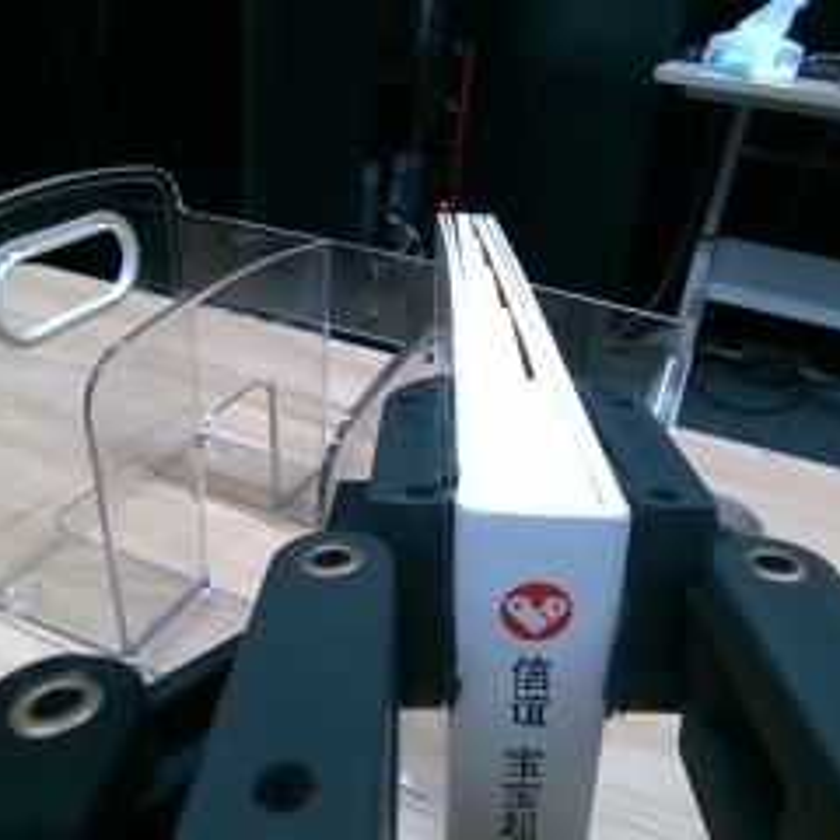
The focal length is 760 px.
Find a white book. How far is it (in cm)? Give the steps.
Location: (537, 509)
Opposite edges: (456, 527), (627, 525)
Size in pixels = sqrt((627 - 456)^2 + (527 - 525)^2) = 171 px
True size ≈ 1.7 cm
Distance = focal length * true size / size in pixels = 760 * 1.7 / 171 = 7.6 cm
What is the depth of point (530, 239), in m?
1.853
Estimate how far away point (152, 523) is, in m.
0.266
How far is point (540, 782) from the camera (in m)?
0.087
